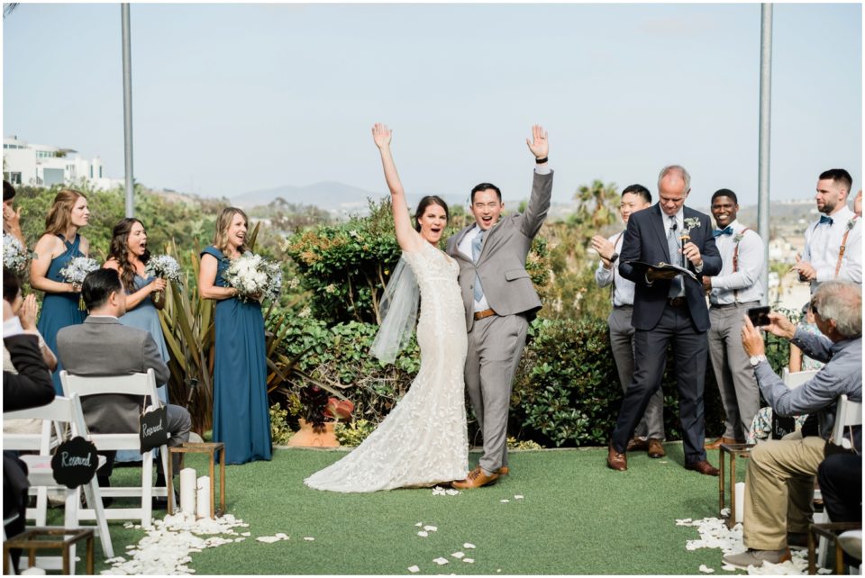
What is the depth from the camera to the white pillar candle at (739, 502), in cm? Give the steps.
Edge pixels: (740, 481), (739, 523)
True size across the view ≈ 23.3 cm
Size in pixels = √((740 − 739)² + (523 − 481)²) = 42 px
Focal length ≈ 970 px
Distance = focal length × true size ÷ size in pixels = 970 × 23.3 ÷ 42 = 538.1 cm
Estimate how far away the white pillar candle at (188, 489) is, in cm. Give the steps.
Edge pixels: (188, 467), (188, 516)
True size across the view ≈ 28.2 cm
Size in pixels = 516 − 467 = 49 px
Distance = focal length × true size ÷ size in pixels = 970 × 28.2 ÷ 49 = 558.2 cm
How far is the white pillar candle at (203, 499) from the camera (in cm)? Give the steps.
Edge pixels: (204, 475), (204, 518)
True size across the view ≈ 24.9 cm
Size in pixels = 518 − 475 = 43 px
Distance = focal length × true size ÷ size in pixels = 970 × 24.9 ÷ 43 = 561.7 cm
